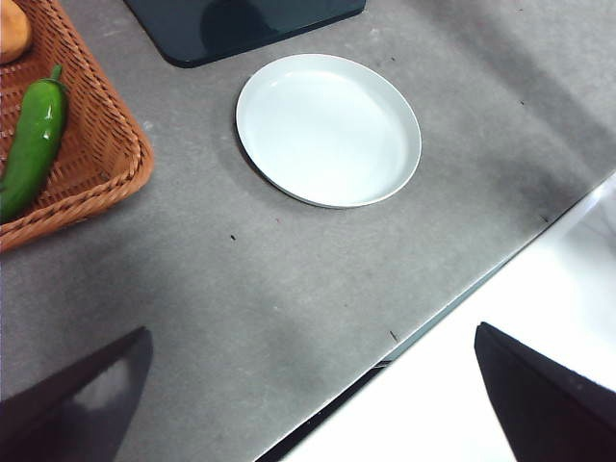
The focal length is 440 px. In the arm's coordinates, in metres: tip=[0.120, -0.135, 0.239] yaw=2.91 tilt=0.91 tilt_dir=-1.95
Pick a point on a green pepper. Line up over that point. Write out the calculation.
Green pepper: pixel (39, 129)
Going straight down, the gripper lands at: (259, 431)
Offset right in the image ≈ -0.186 m
Offset up in the image ≈ 0.203 m
Image right, in the arm's axes = (cos(yaw), sin(yaw)) = (cos(2.91), sin(2.91)) = (-0.973, 0.230)
Image up, in the arm's axes = (-sin(yaw), cos(yaw)) = (-0.230, -0.973)
Move = offset right × image right + offset up × image up = -0.186 × (-0.973, 0.230) + 0.203 × (-0.230, -0.973) = (0.134, -0.240) m
Target = tip + move = (0.120, -0.135) + (0.134, -0.240) = (0.254, -0.375) m
Distance to move = √(0.134² + (-0.240)²) = 0.275 m
Lined up before moving (within 0.02 m)? 0.275 ≥ 0.02, so no
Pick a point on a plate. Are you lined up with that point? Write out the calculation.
Plate: pixel (330, 132)
Going straight down, the gripper lands at: (259, 431)
Offset right in the image ≈ 0.052 m
Offset up in the image ≈ 0.274 m
Image right, in the arm's axes = (cos(yaw), sin(yaw)) = (cos(2.91), sin(2.91)) = (-0.973, 0.230)
Image up, in the arm's axes = (-sin(yaw), cos(yaw)) = (-0.230, -0.973)
Move = offset right × image right + offset up × image up = 0.052 × (-0.973, 0.230) + 0.274 × (-0.230, -0.973) = (-0.114, -0.255) m
Target = tip + move = (0.120, -0.135) + (-0.114, -0.255) = (0.006, -0.390) m
Distance to move = √((-0.114)² + (-0.255)²) = 0.279 m
Lined up (within 0.02 m)? 0.279 ≥ 0.02, so no
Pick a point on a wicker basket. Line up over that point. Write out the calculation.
Wicker basket: pixel (103, 163)
Going straight down, the gripper lands at: (259, 431)
Offset right in the image ≈ -0.141 m
Offset up in the image ≈ 0.193 m
Image right, in the arm's axes = (cos(yaw), sin(yaw)) = (cos(2.91), sin(2.91)) = (-0.973, 0.230)
Image up, in the arm's axes = (-sin(yaw), cos(yaw)) = (-0.230, -0.973)
Move = offset right × image right + offset up × image up = -0.141 × (-0.973, 0.230) + 0.193 × (-0.230, -0.973) = (0.093, -0.220) m
Target = tip + move = (0.120, -0.135) + (0.093, -0.220) = (0.213, -0.355) m
Distance to move = √(0.093² + (-0.220)²) = 0.239 m
Lined up before moving (within 0.02 m)? 0.239 ≥ 0.02, so no
